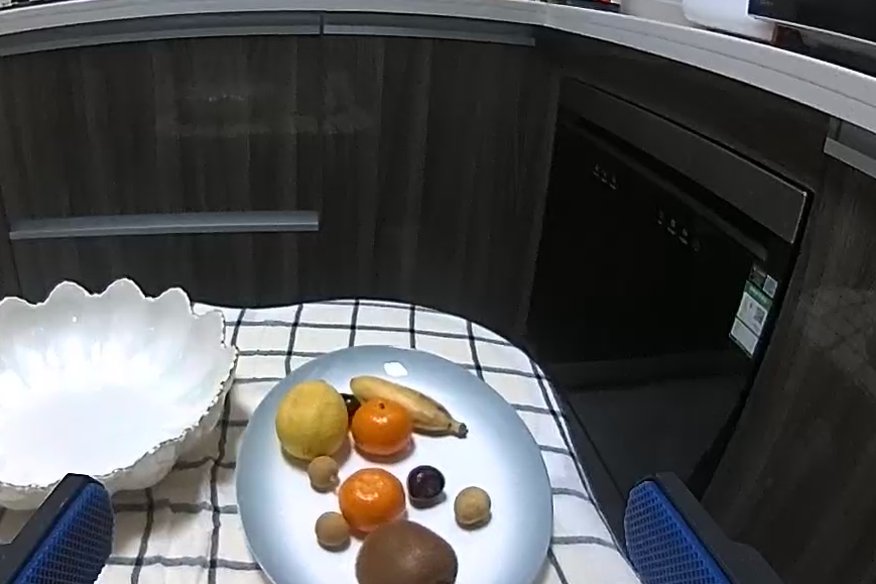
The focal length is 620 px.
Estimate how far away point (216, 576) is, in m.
0.38
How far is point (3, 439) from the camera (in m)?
0.46
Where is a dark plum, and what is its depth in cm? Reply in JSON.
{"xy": [426, 482], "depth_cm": 43.1}
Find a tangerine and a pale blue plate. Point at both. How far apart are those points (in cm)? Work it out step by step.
Tangerine: at (372, 498), depth ~ 40.2 cm
Pale blue plate: at (500, 540), depth ~ 40.3 cm
Offset across the image ~ 9.5 cm
Depth offset = 40.3 - 40.2 = 0.1 cm
Distance = sqrt(offset across the image**2 + depth offset**2) = sqrt(9.5**2 + 0.1**2) = 9.5 cm
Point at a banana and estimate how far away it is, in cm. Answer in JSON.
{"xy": [410, 405], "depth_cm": 50.4}
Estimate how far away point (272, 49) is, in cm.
94.6
